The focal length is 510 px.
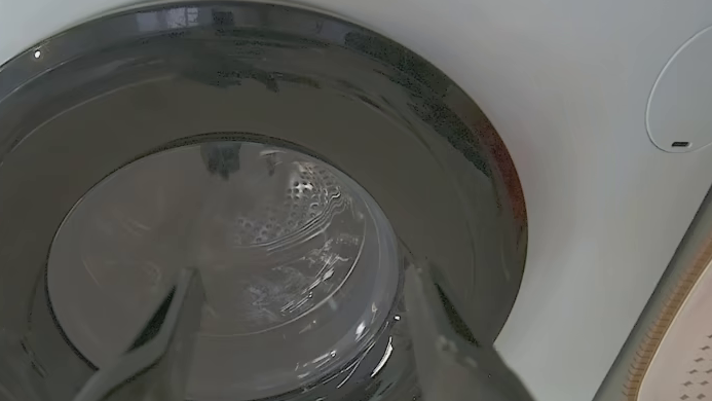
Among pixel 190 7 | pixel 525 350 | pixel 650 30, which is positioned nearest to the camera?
pixel 190 7

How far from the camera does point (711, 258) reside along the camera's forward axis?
374mm

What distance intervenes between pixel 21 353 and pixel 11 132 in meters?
0.208

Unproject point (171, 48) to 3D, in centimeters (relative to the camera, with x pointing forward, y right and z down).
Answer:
(28.8, -10.7, -8.8)

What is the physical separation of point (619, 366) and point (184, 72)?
22.64 inches

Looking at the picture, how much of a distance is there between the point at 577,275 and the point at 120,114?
44.2 centimetres

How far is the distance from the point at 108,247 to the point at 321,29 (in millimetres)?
256

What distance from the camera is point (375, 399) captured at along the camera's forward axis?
523 millimetres

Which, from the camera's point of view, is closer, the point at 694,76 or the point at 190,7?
the point at 190,7

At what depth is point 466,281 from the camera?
43.5cm

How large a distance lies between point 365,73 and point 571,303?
35.7 cm

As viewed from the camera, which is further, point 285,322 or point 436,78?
point 285,322

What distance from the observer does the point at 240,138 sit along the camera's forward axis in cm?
34.4

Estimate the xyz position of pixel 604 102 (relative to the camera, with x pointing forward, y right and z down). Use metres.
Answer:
(0.419, 0.190, -0.075)

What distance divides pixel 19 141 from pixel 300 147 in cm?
17.8

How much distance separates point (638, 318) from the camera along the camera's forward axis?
1.896 ft

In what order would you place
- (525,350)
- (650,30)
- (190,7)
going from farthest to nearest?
(525,350) > (650,30) > (190,7)

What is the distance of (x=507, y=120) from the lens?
40.7cm

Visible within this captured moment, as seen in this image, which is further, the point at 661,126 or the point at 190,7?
the point at 661,126

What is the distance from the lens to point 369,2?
0.339 m

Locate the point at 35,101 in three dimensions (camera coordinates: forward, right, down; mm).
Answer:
(279, -186, -58)

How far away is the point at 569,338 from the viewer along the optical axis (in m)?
0.567

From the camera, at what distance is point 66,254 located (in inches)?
15.11
